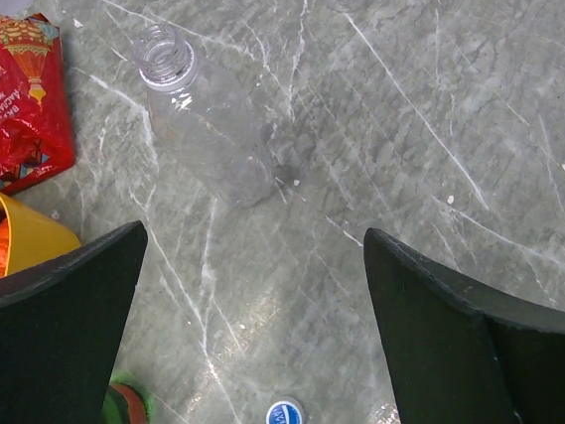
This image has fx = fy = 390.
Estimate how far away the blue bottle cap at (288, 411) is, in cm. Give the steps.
True size ≈ 2.7 cm
Opposite edges: (268, 411), (302, 411)
Apparent size = 302 - 268 = 34 px
Depth = focal length * true size / apparent size = 390 * 2.7 / 34 = 31.0 cm
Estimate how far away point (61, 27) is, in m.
0.496
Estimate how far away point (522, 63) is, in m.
0.383
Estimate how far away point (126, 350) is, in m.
0.357
